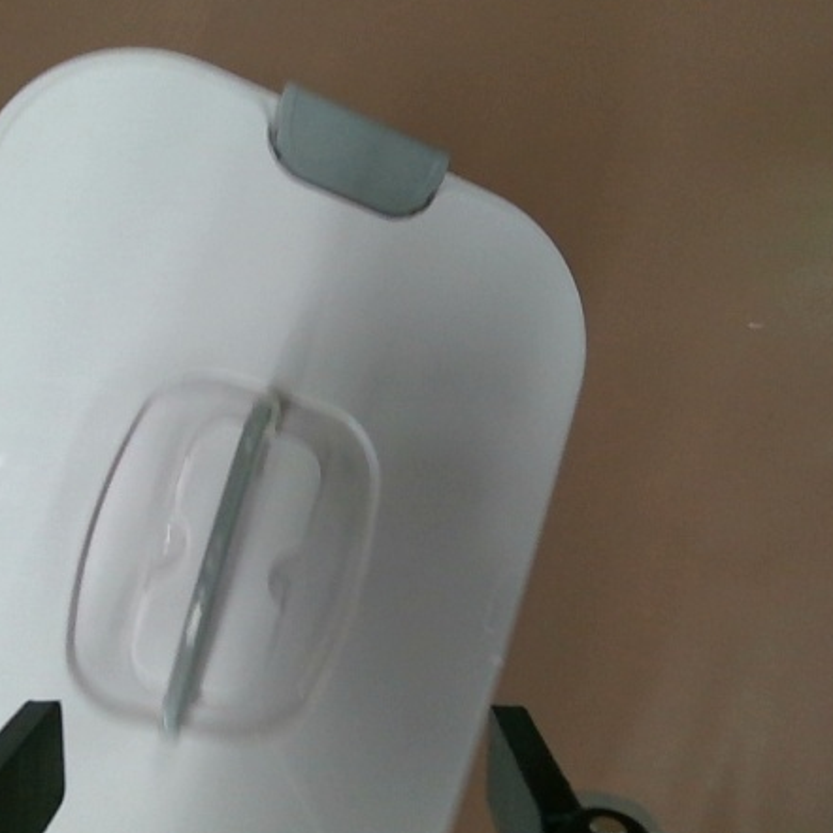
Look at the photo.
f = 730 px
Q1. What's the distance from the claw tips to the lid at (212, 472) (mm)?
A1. That's about 116 mm.

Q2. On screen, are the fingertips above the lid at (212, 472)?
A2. No.

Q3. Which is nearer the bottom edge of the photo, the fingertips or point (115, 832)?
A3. Point (115, 832) is nearer the bottom of the photo than the fingertips.

